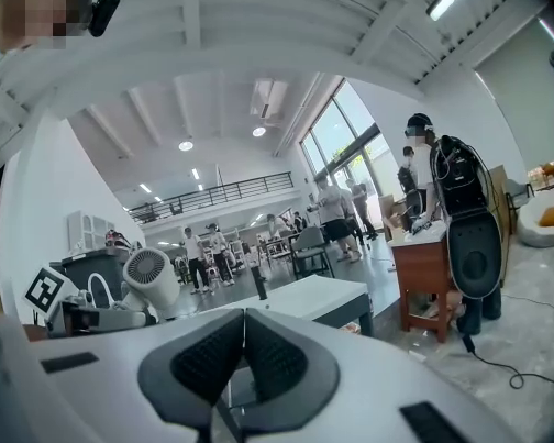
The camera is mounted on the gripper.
How far does the surface at (388, 139) lie from the point of view of this shot (m)? Tell me briefly. About 3.3 meters from the camera.
what depth is the surface at (111, 202) at
(in m) Tell me briefly. Depth: 2.5 meters.
Depth to the surface at (231, 298), please. (in m) Tell me briefly. Roughly 2.6 meters from the viewpoint.
